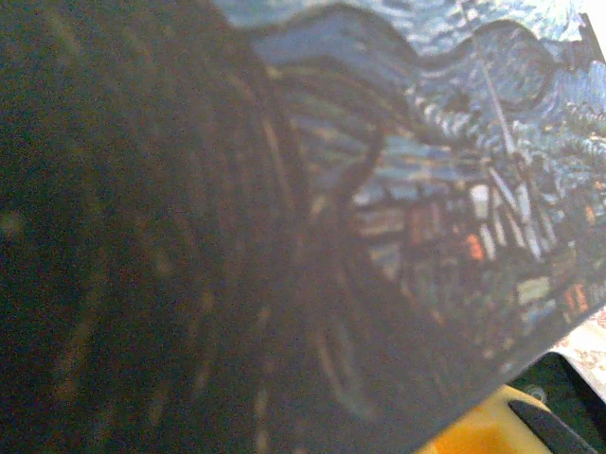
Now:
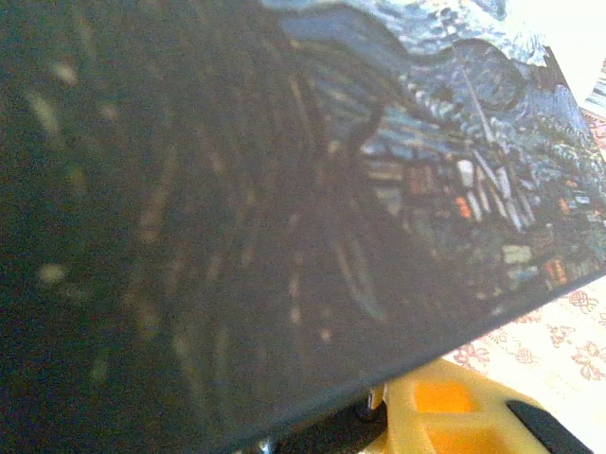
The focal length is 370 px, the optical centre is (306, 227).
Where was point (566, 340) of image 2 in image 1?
[598, 366]
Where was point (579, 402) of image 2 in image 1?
out of view
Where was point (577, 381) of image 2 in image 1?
out of view
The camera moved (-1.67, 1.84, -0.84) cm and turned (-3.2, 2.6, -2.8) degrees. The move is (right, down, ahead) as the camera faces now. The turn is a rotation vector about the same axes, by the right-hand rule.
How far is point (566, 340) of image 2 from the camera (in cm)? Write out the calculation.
Match in image 1: (598, 366)
Lens distortion: small
With the camera's turn undone = (598, 366) rotated by (3.2, -2.6, 2.8) degrees = (560, 352)
Parallax in y = 352 − 340 = 12 px
Pixels from centre = 352 − 227 = 125 px
Depth = (focal length × move down − pixels from centre × move ahead) / parallax = (370 × 1.84 − 125 × (-0.84)) / 12 = (680.8 − (-105)) / 12 = 785.8 / 12 = 65.5 cm
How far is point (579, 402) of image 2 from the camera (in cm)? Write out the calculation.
Match in image 1: out of view, so can't triangulate
Depth by eye ≈ 61.2 cm
